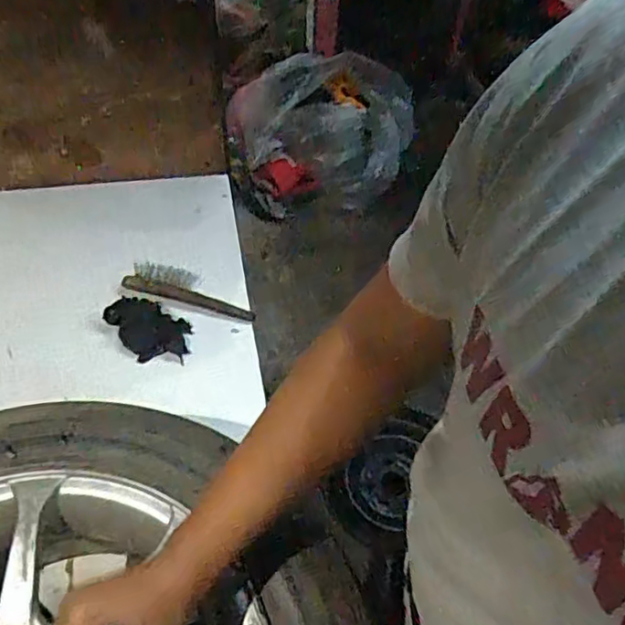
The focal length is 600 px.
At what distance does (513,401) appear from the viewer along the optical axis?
25.3 cm

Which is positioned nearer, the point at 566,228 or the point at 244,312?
the point at 566,228

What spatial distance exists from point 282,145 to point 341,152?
0.611 ft

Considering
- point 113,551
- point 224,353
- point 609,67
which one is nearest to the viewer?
point 609,67

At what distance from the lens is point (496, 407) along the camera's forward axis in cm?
26.4

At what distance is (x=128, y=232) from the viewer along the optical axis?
985 mm

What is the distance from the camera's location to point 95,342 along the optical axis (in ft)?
2.785

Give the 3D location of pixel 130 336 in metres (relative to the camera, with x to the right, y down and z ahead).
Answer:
(-0.255, 0.034, 0.835)

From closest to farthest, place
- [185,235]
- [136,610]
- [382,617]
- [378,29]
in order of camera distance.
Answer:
1. [136,610]
2. [382,617]
3. [185,235]
4. [378,29]

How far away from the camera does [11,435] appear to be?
555 millimetres

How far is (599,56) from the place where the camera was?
0.245m

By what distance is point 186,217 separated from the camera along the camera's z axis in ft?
3.374

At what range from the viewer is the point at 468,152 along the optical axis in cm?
30.7

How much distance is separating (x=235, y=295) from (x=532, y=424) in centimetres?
70.7

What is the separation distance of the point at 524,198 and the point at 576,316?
6.6cm

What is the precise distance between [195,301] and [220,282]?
0.195 ft

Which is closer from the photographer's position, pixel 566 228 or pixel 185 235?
pixel 566 228

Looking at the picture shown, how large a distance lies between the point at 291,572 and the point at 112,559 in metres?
0.274

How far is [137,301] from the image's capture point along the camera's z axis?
2.805ft

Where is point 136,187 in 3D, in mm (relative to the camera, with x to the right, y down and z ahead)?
(-304, -215, 1028)

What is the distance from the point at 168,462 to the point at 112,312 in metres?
0.356

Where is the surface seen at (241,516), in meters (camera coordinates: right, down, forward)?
(-0.050, 0.144, 0.420)

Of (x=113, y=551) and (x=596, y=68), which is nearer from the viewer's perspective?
(x=596, y=68)
